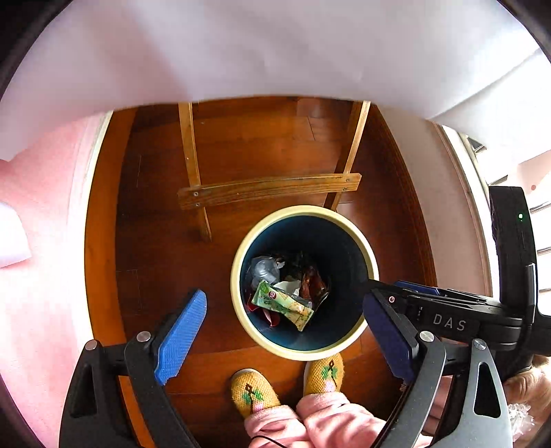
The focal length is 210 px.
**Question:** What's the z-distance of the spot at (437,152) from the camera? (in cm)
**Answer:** about 51.8 cm

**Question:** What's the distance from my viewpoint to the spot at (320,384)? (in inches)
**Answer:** about 18.5 in

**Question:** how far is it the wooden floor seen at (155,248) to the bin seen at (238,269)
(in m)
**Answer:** about 0.358 m

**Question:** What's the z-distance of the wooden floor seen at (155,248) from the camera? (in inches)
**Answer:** about 20.3 in

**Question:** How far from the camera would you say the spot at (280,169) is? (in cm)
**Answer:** about 66.4 cm

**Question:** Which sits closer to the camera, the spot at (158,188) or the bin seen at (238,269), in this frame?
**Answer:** the bin seen at (238,269)

